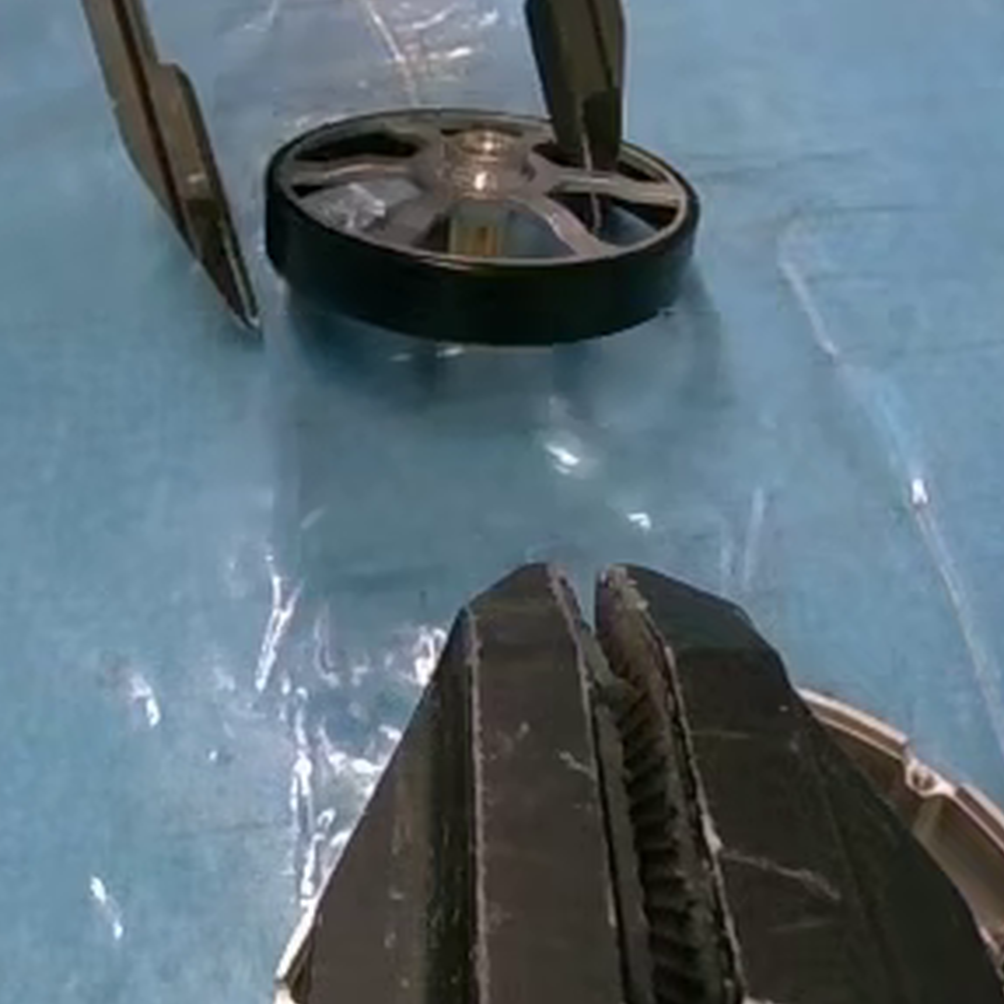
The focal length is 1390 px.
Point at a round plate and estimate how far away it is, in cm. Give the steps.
Location: (435, 225)
Edge pixels: (267, 209), (689, 247)
Size in the image = √((689 − 267)² + (247 − 209)²) = 424 px
True size ≈ 7.7 cm
Depth = focal length × true size ÷ size in the image = 1390 × 7.7 ÷ 424 = 25.2 cm
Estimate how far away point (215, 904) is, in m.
0.20
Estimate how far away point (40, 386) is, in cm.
27.6
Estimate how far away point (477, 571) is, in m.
0.24
